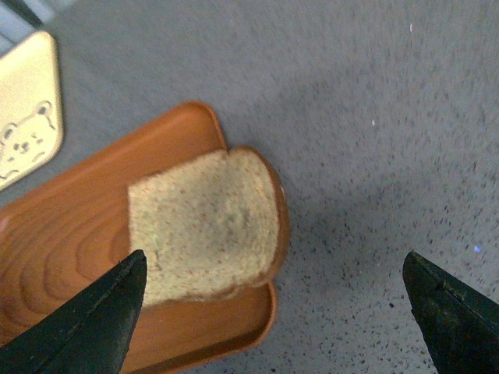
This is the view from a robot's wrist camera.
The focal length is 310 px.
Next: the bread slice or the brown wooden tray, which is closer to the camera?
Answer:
The bread slice.
